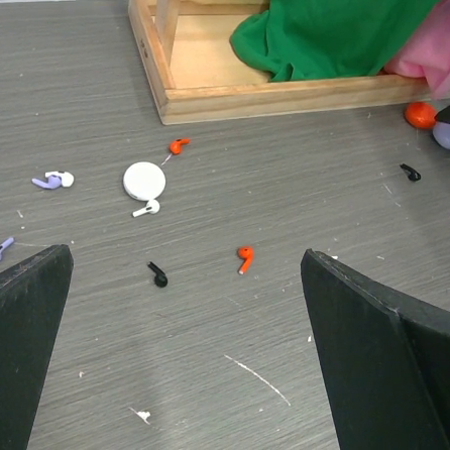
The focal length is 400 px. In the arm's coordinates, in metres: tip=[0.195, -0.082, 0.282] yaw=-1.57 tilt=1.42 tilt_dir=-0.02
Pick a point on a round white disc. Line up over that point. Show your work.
Round white disc: pixel (144, 180)
Spot straight below the gripper: (137, 369)
Error right in the picture ≈ -0.008 m
Error up in the picture ≈ 0.206 m
Picture right, in the arm's axes = (cos(yaw), sin(yaw)) = (cos(-1.57), sin(-1.57)) = (0.001, -1.000)
Picture up, in the arm's axes = (-sin(yaw), cos(yaw)) = (1.000, 0.001)
Move = error right × picture right + error up × picture up = -0.008 × (0.001, -1.000) + 0.206 × (1.000, 0.001) = (0.206, 0.008) m
Target = tip + move = (0.195, -0.082) + (0.206, 0.008) = (0.401, -0.074) m
Length of the move = √(0.206² + 0.008²) = 0.206 m
Lined up before moving (within 0.02 m)? 0.206 ≥ 0.02, so no
